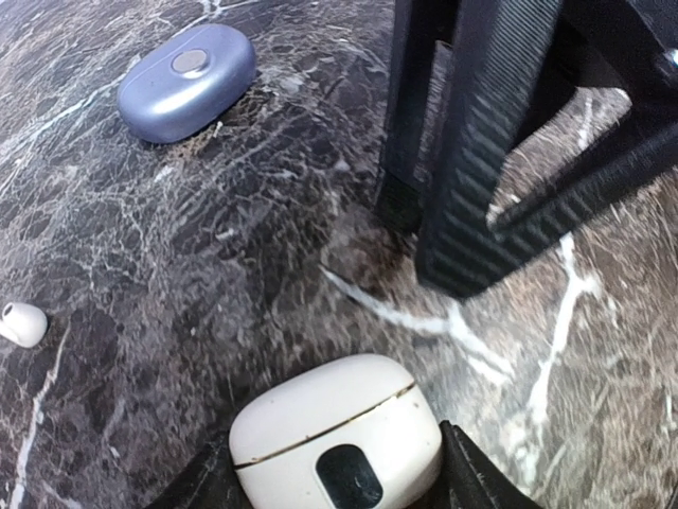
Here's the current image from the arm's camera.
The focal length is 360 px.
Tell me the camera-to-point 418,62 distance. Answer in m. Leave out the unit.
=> 0.091
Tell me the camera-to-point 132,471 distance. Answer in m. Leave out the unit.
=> 0.091
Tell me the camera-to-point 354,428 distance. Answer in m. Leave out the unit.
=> 0.078
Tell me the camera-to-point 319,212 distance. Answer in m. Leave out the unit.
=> 0.126
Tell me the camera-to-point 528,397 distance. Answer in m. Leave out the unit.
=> 0.102
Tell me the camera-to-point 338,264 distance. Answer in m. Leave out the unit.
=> 0.119
